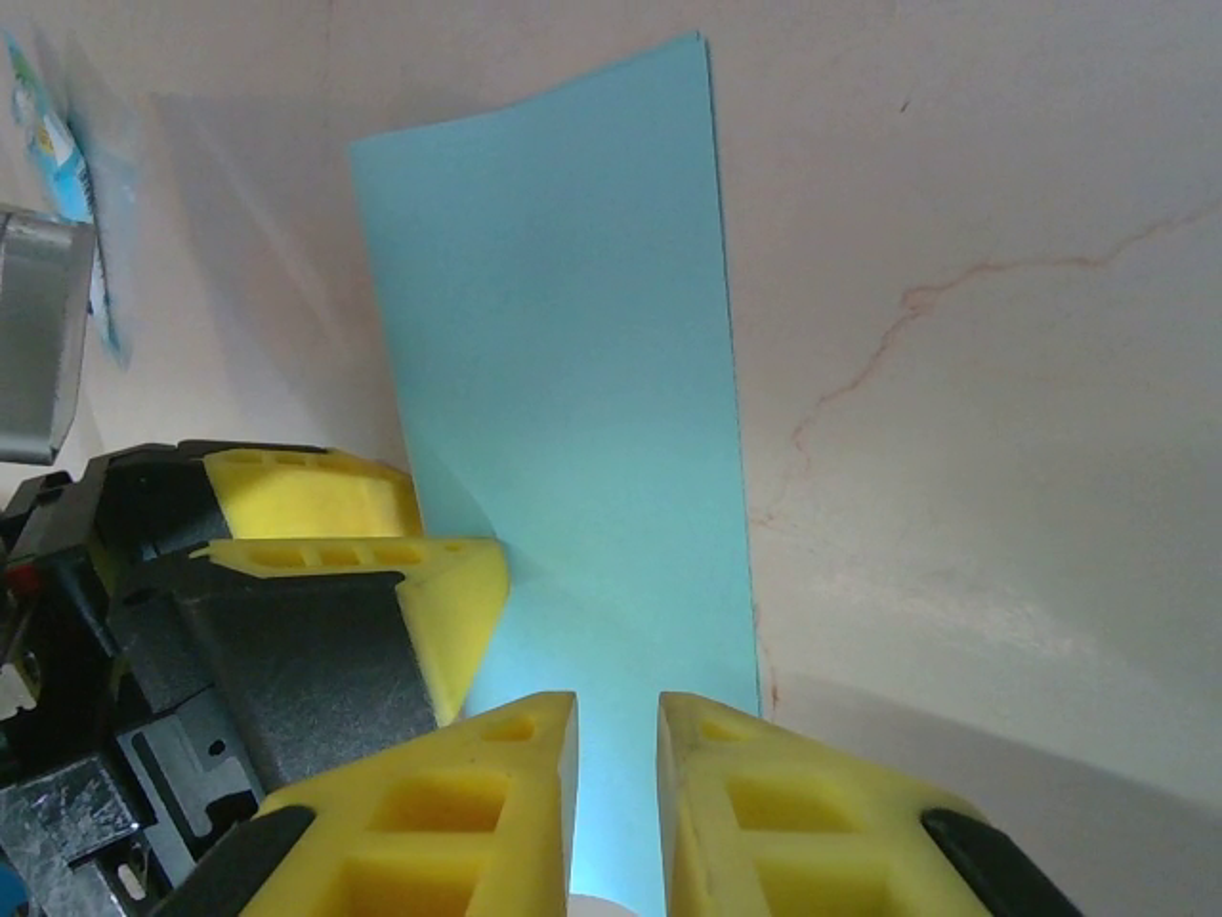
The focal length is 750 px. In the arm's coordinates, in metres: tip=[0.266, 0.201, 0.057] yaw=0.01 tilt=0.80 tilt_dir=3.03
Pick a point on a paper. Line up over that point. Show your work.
Paper: pixel (545, 230)
Going straight down, the gripper lands at: (815, 591)
Error right in the image ≈ -0.065 m
Error up in the image ≈ 0.054 m
Image right, in the arm's axes = (cos(yaw), sin(yaw)) = (cos(0.01), sin(0.01)) = (1.000, 0.010)
Image up, in the arm's axes = (-sin(yaw), cos(yaw)) = (-0.010, 1.000)
Move = error right × image right + error up × image up = -0.065 × (1.000, 0.010) + 0.054 × (-0.010, 1.000) = (-0.066, 0.053) m
New position = tip + move = (0.266, 0.201) + (-0.066, 0.053) = (0.200, 0.254) m
Distance to move = √((-0.066)² + 0.053²) = 0.085 m
Lined up before moving (within 0.02 m)? 0.085 ≥ 0.02, so no
